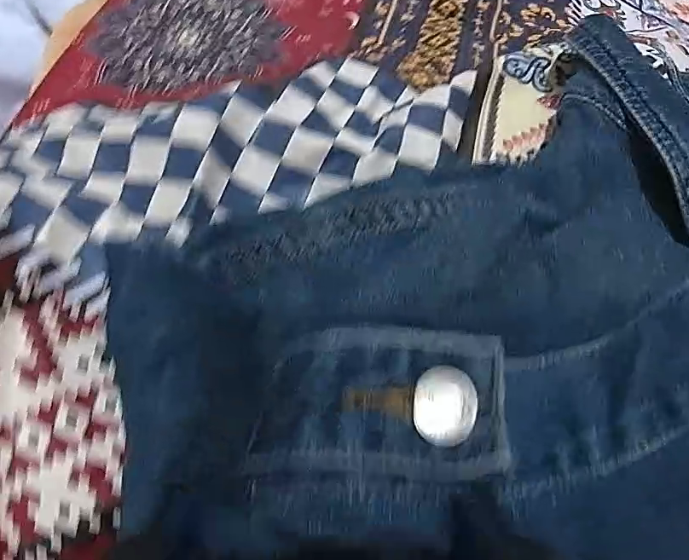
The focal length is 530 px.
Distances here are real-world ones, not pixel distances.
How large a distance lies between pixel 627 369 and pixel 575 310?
0.97 inches

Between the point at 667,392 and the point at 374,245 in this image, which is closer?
the point at 667,392

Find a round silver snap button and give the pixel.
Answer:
(443, 403)

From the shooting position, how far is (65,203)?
0.517 feet

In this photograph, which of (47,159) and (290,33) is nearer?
(47,159)

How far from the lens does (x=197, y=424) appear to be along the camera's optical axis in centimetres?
12.5

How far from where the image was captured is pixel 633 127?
0.174 meters

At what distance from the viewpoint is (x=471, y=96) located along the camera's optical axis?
21.3 cm

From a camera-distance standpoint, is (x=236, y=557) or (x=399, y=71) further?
(x=399, y=71)

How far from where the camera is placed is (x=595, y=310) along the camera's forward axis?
0.490 ft

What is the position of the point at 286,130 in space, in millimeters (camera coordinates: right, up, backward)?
(-22, 57, -194)

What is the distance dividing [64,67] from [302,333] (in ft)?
0.738

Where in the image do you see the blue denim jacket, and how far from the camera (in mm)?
(667, 408), 127 mm

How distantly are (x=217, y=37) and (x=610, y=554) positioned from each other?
0.316 m

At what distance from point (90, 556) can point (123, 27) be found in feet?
0.930

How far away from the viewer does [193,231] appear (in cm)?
16.5

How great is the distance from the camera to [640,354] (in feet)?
0.450

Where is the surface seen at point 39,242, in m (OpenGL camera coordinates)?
(-0.098, 0.015, -0.149)

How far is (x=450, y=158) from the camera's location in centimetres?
20.1
